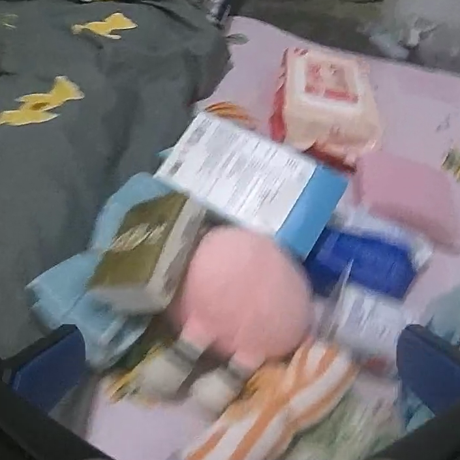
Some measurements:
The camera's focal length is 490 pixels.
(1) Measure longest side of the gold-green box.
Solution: 8.1 centimeters
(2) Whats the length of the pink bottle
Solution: I can't find the pink bottle in this picture.
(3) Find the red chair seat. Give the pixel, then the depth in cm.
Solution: I don't see the red chair seat anywhere in the frame.
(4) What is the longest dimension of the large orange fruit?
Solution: I don't see a large orange fruit.
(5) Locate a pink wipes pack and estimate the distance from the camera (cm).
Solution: (328, 91), 50.2 centimeters
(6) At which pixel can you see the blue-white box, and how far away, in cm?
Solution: (256, 183), 34.4 centimeters
